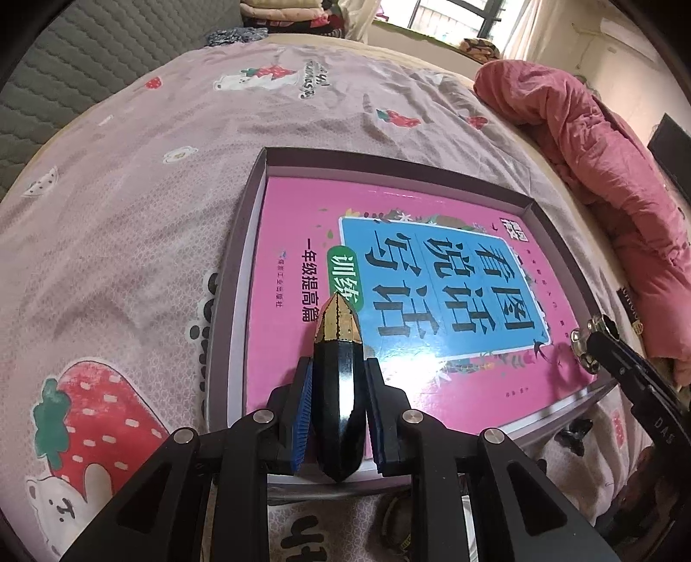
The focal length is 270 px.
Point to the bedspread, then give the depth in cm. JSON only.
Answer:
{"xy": [130, 217], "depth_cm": 15.3}

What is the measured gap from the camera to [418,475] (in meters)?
0.054

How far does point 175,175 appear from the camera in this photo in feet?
0.612

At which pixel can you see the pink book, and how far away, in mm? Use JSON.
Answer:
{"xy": [432, 277], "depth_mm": 179}

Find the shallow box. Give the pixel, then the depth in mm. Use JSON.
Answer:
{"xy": [255, 203], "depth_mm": 169}

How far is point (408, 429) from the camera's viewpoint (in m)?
0.072

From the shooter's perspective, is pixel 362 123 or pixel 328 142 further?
pixel 362 123

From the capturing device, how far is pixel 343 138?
0.271m

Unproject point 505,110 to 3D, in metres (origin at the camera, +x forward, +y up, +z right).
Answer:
(0.623, 0.645, 0.569)

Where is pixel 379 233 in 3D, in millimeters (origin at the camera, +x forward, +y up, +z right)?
(193, 47, 29)

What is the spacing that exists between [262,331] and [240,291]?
2.5cm

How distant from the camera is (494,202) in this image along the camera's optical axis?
0.814 ft

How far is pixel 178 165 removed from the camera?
19.4cm

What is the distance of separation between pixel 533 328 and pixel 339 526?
19.7cm

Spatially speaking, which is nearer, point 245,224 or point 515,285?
point 245,224

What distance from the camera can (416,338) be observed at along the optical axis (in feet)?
0.498

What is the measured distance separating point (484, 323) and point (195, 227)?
8.45 inches

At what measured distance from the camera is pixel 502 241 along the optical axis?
22.6cm

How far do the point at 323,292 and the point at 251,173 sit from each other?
9.7 centimetres

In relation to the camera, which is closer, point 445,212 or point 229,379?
point 229,379
